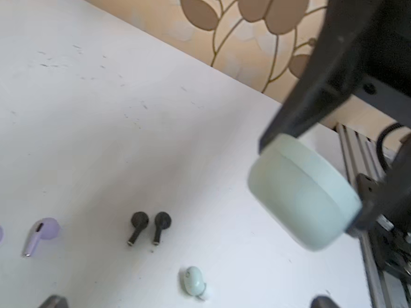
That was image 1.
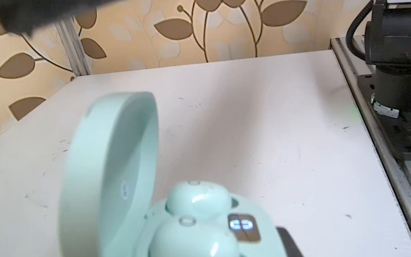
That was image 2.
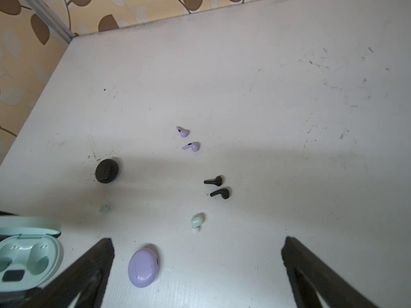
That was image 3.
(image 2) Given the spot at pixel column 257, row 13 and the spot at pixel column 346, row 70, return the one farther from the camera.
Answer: The spot at pixel column 257, row 13.
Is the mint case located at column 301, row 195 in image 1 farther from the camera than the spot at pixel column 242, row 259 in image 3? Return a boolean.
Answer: False
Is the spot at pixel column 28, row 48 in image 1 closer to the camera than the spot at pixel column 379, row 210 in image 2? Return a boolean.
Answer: False
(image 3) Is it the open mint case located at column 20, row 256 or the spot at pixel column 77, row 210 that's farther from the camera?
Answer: The spot at pixel column 77, row 210.
